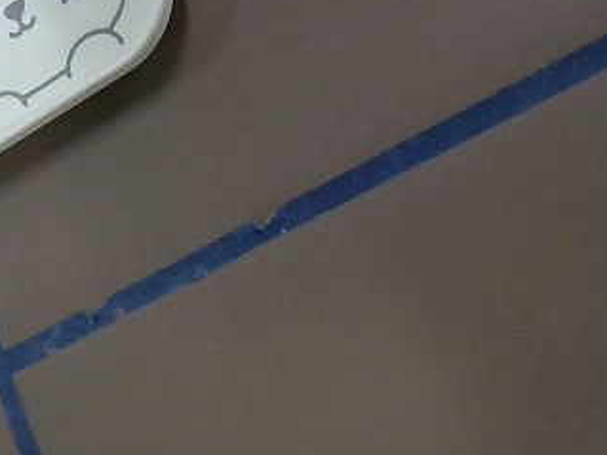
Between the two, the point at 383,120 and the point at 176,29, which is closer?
the point at 383,120

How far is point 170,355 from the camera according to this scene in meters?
0.337

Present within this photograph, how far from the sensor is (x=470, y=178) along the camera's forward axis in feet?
0.955

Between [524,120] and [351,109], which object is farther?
[351,109]

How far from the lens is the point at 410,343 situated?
30.1cm

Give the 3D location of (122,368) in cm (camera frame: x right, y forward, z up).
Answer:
(-6.9, 34.6, -5.3)

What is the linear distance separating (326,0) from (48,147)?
0.129 meters

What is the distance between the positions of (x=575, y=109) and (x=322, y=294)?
108 mm

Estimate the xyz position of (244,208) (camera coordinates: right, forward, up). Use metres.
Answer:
(-0.021, 0.324, 0.007)

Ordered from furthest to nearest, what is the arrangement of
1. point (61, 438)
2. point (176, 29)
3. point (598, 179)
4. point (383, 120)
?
point (61, 438)
point (176, 29)
point (383, 120)
point (598, 179)

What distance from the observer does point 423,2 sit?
0.296m

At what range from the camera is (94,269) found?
1.148 feet

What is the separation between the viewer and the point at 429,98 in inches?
11.65

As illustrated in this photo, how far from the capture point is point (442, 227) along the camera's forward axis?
0.969ft

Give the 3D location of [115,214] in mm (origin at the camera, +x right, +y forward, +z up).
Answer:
(-72, 346, 5)

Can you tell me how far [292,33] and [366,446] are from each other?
148 millimetres

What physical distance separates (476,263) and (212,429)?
11.7cm

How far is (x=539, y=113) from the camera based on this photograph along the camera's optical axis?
0.923 ft

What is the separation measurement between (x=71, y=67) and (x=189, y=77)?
2.03 inches

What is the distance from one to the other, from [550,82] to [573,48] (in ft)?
0.043

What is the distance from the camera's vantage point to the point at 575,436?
11.04 inches

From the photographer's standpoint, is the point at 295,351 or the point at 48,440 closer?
the point at 295,351

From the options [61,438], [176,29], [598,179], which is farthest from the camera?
[61,438]
